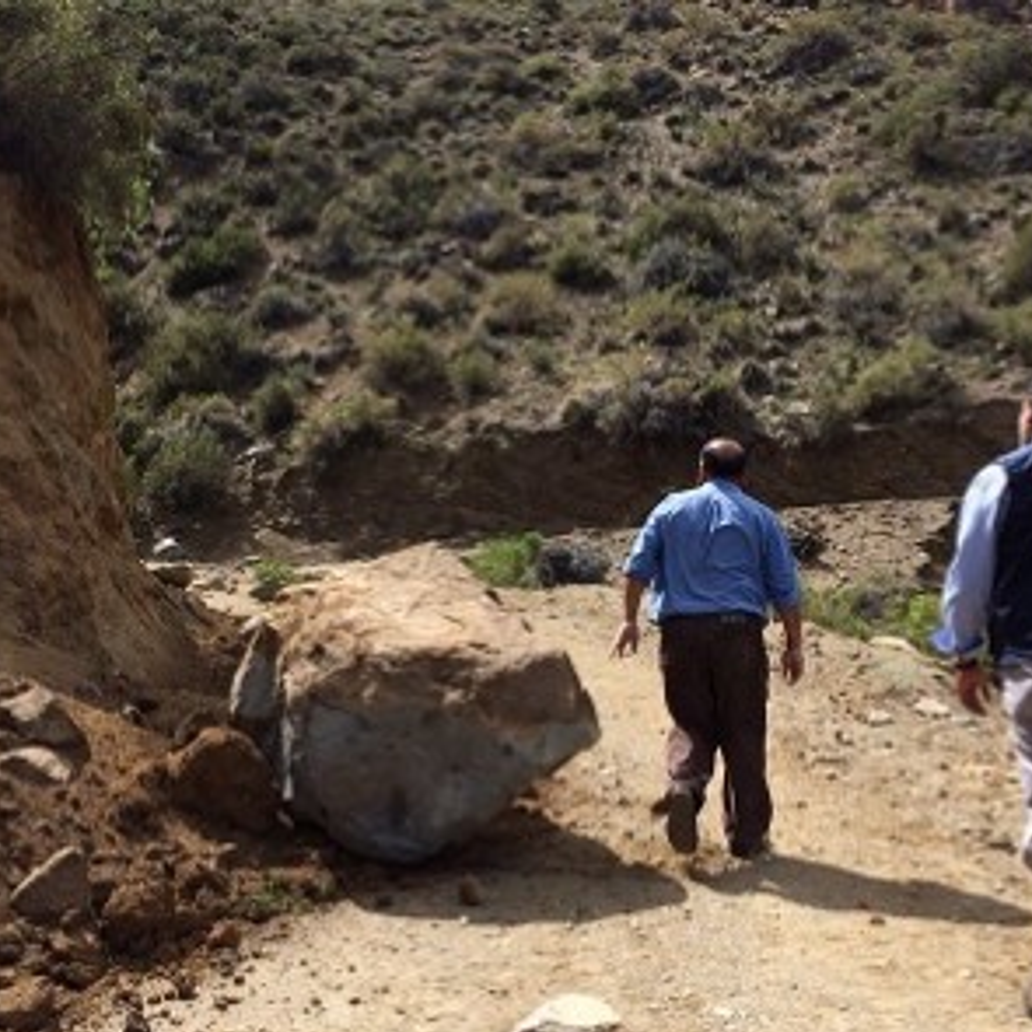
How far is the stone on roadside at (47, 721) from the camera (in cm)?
681.6
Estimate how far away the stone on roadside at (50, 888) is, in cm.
582.8
